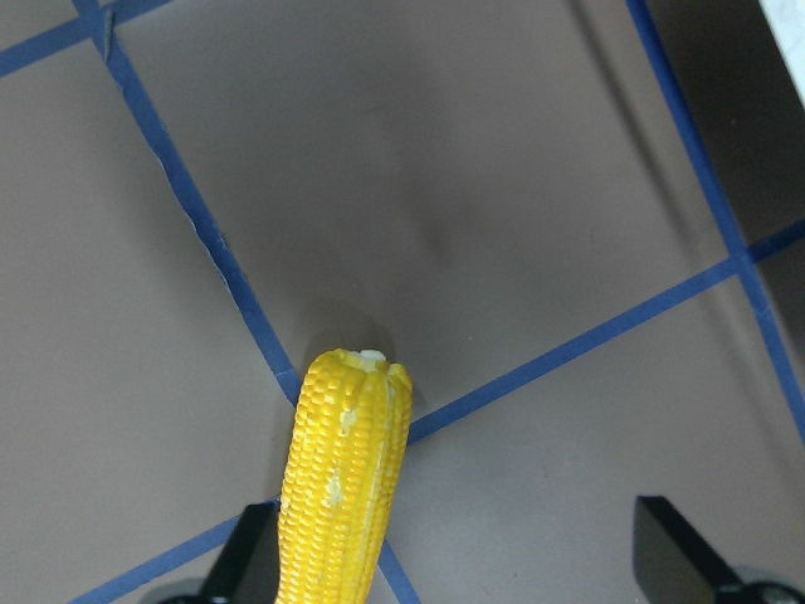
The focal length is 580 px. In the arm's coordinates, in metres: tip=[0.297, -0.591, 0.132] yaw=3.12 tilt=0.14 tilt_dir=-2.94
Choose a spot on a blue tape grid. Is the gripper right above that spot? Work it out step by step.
Blue tape grid: at (40, 44)
Spot straight below the gripper: (406, 417)
Gap right in the image ≈ -0.154 m
Gap up in the image ≈ 0.167 m
Image right, in the arm's axes = (cos(yaw), sin(yaw)) = (cos(3.12), sin(3.12)) = (-1.000, 0.022)
Image up, in the arm's axes = (-sin(yaw), cos(yaw)) = (-0.022, -1.000)
Move = gap right · image right + gap up · image up = -0.154 · (-1.000, 0.022) + 0.167 · (-0.022, -1.000) = (0.150, -0.170) m
Goal = tip + move = (0.297, -0.591) + (0.150, -0.170) = (0.447, -0.761) m
Length of the move = √(0.150² + (-0.170)²) = 0.227 m
Lined up (within 0.02 m)? 0.227 ≥ 0.02, so no
